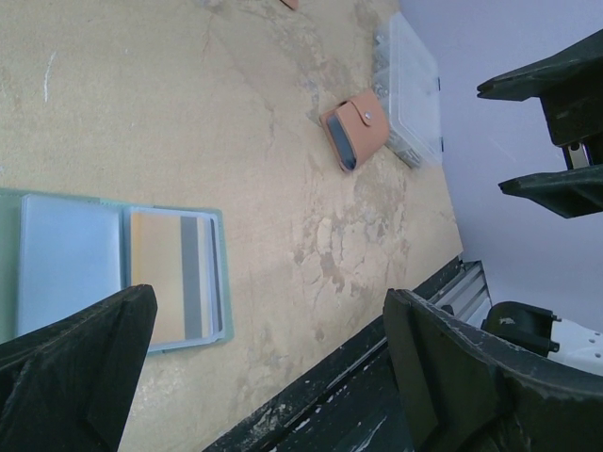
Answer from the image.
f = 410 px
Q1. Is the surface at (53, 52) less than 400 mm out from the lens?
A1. yes

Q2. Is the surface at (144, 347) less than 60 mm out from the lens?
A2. no

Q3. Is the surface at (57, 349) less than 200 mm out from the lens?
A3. yes

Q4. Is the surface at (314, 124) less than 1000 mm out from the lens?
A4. yes

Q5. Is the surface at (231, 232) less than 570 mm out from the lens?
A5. yes

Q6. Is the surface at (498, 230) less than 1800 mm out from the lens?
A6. yes

